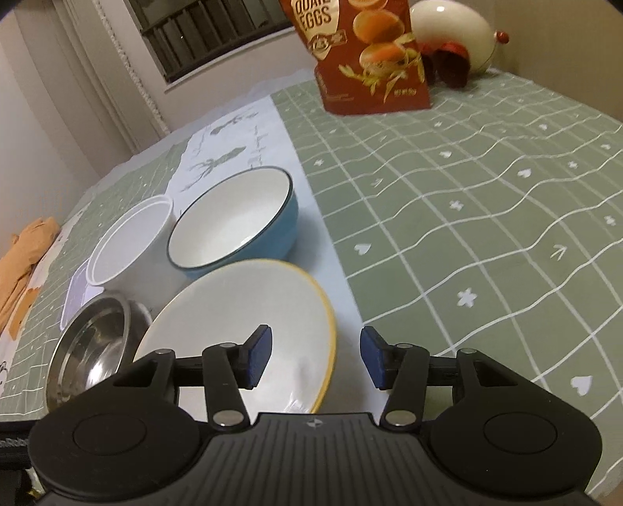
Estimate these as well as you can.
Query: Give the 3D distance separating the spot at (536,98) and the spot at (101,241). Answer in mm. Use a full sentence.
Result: The segment joining the spot at (536,98) and the spot at (101,241) has a length of 761 millimeters.
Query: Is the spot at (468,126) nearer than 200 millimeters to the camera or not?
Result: Nope
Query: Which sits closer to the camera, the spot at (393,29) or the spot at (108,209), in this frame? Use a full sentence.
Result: The spot at (393,29) and the spot at (108,209) differ in depth, and the closer of them is the spot at (393,29).
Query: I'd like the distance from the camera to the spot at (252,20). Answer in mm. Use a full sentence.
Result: Along the camera's viewing axis, the spot at (252,20) is 1580 millimeters out.
